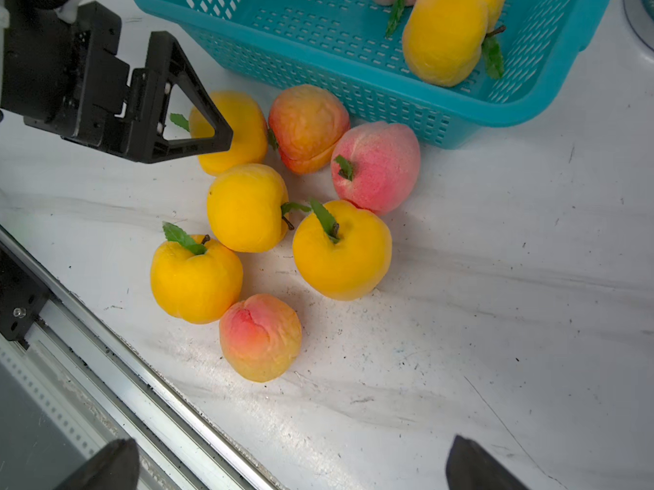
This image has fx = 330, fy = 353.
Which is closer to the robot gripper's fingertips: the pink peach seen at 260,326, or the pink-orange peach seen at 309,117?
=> the pink peach
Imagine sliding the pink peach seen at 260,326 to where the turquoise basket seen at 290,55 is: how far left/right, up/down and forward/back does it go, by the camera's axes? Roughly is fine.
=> 1 in to the right / 7 in up / 0 in back
